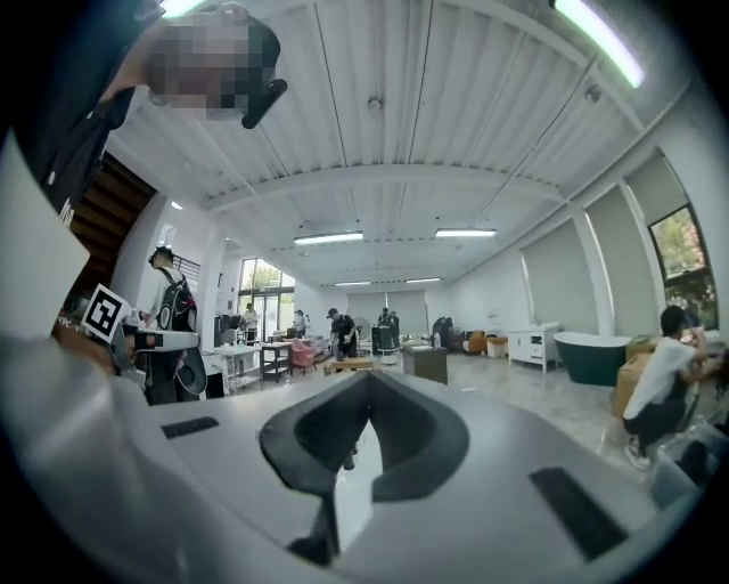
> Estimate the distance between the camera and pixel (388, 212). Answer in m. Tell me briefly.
Maybe 2.68 m.
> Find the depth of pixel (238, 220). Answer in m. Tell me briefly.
About 2.46 m from the camera.
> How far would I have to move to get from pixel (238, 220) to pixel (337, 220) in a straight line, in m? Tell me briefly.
1.76 m
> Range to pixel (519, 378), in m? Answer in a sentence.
The depth is 2.20 m.
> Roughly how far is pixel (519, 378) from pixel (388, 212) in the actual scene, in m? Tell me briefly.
Somewhere around 3.62 m.
